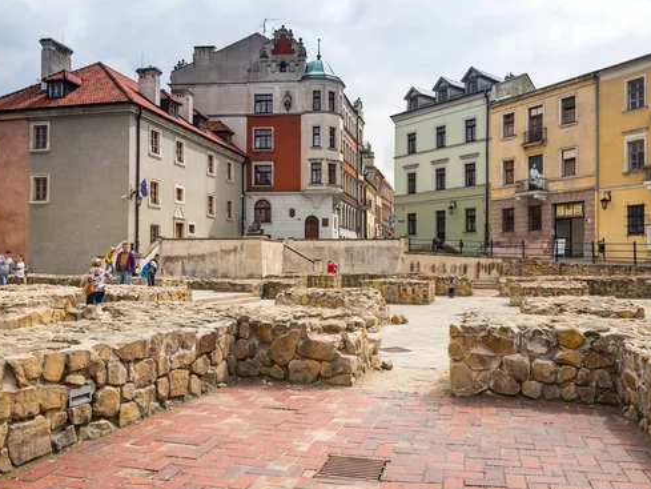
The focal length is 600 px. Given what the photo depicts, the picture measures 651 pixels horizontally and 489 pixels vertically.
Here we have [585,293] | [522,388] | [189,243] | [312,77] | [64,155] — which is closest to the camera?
[522,388]

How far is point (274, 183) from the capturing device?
47.3 meters

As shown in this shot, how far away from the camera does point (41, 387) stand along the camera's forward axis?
14.3 feet

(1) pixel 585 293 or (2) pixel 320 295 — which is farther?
(1) pixel 585 293

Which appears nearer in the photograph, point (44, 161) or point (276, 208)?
point (44, 161)

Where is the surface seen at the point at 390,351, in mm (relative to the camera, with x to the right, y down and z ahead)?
(1085, 1772, 9903)

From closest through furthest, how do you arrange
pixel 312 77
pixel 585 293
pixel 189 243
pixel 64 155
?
pixel 585 293 < pixel 189 243 < pixel 64 155 < pixel 312 77

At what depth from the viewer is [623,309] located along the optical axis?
1060 centimetres

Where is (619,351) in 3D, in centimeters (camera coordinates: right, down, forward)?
(296, 107, 601)

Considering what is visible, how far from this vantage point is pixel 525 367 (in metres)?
6.27

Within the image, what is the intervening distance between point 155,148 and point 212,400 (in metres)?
32.2

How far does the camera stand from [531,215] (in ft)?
125

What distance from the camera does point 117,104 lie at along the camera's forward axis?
33.4 metres

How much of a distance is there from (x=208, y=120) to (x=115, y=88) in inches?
419

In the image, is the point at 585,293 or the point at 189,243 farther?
the point at 189,243

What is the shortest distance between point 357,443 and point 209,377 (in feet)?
7.75

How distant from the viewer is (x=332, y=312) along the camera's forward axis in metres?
8.01

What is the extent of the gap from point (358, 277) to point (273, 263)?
430 centimetres

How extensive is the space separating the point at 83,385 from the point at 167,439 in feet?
2.62

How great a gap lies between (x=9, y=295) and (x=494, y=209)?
113 feet

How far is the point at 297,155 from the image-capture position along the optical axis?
47.1 meters

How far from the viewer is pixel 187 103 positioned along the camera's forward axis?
4234cm

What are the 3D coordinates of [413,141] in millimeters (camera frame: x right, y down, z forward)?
(7068, -8246, 48185)
